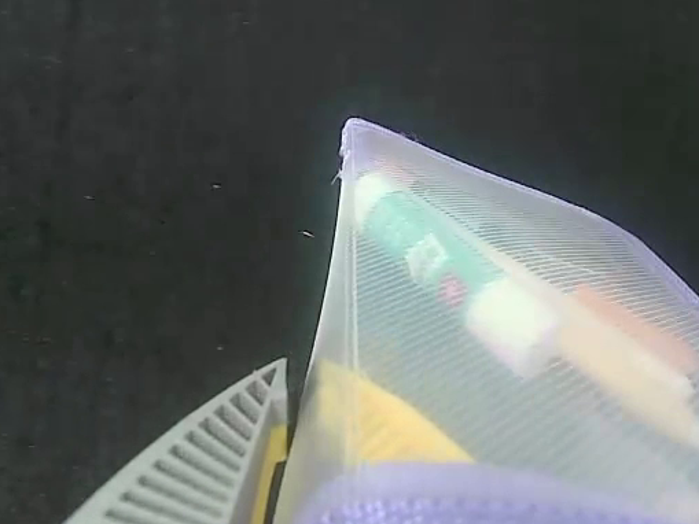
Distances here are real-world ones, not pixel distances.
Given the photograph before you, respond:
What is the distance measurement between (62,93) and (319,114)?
3.90 inches

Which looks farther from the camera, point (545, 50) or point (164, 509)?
point (545, 50)

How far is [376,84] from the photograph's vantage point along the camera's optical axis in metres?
0.255

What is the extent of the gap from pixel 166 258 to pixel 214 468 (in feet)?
0.555

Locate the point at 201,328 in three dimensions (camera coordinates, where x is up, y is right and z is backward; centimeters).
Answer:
(-2.7, -6.0, -25.6)

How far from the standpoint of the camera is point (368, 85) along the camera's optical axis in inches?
10.04

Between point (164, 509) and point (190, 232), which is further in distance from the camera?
point (190, 232)

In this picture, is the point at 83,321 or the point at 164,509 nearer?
the point at 164,509

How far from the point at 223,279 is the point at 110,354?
5.4 centimetres

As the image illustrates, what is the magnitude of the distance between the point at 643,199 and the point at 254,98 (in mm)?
168

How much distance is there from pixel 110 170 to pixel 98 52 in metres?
0.045

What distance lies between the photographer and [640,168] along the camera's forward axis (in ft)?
0.865

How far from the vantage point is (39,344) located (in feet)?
0.825

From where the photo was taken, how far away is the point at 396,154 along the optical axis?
0.252m

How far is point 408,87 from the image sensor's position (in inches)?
10.08

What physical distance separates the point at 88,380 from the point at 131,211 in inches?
2.76

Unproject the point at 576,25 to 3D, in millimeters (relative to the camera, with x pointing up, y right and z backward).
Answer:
(98, 94, -260)

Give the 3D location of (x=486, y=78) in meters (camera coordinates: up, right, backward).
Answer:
(0.075, 0.057, -0.258)

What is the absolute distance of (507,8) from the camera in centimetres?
25.8

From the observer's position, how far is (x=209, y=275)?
0.836 ft

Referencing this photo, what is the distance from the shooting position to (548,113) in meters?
0.260
